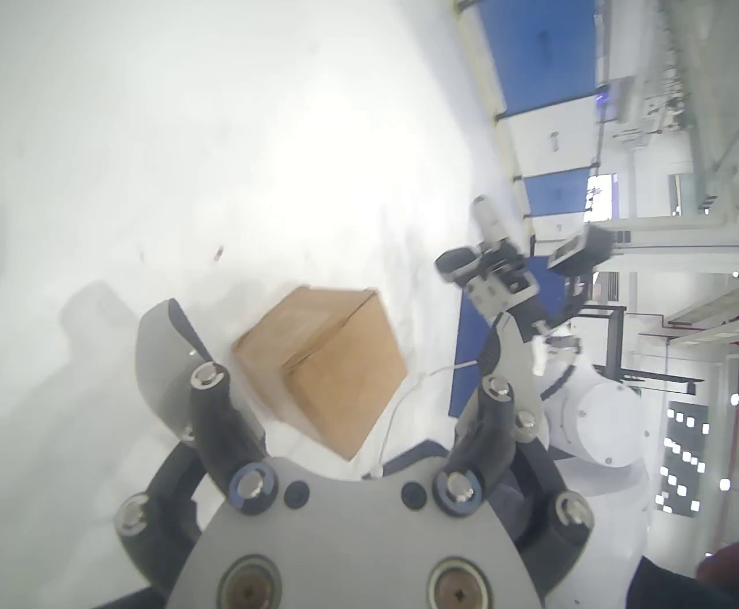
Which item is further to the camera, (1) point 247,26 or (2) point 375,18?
(2) point 375,18

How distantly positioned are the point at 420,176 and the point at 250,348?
364 mm

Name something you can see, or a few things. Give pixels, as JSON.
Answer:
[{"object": "carton", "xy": [322, 369]}]

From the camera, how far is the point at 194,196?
168 mm

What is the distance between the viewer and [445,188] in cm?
50.5

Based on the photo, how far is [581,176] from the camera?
3901 mm

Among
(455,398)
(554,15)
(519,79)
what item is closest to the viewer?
(455,398)

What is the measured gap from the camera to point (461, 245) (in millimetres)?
592

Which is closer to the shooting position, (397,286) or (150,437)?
(150,437)

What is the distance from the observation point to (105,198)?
0.133 metres

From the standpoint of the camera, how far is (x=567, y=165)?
378.5cm

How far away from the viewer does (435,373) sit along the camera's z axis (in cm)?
50.4

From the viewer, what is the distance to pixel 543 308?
0.280 meters

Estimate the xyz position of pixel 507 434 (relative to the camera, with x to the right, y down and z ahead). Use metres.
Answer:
(0.039, 0.034, 0.071)

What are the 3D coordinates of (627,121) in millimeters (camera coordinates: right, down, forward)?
(5254, -3570, 4902)

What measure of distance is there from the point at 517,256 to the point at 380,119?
224 mm

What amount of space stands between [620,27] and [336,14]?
6430mm

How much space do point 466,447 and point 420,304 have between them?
375 millimetres
